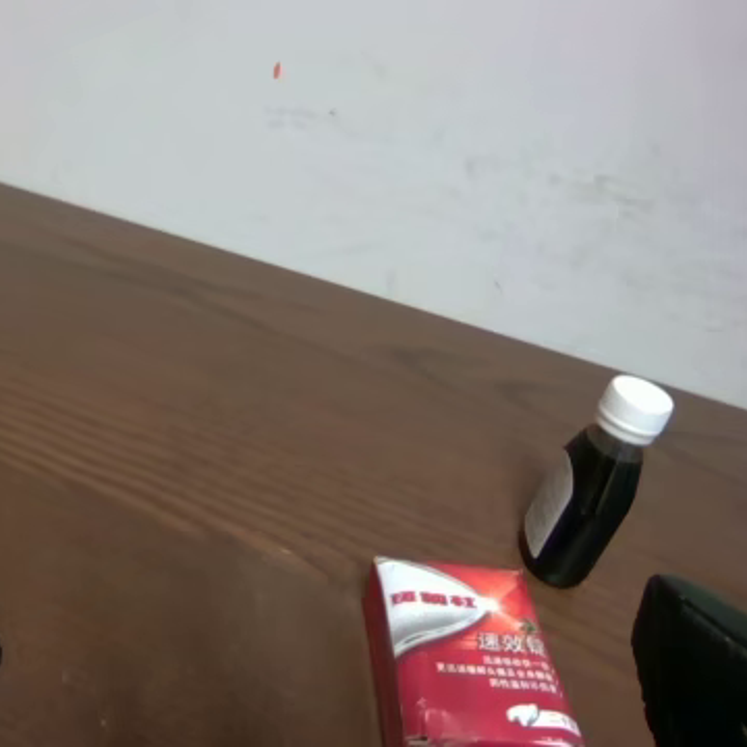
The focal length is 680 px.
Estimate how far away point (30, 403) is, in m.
0.393
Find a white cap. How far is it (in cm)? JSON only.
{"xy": [633, 405], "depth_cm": 30.8}
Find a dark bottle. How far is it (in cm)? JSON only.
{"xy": [588, 490], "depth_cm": 32.8}
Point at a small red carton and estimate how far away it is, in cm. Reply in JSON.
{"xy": [463, 665], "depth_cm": 25.4}
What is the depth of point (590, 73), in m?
0.491
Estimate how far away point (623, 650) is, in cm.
32.5
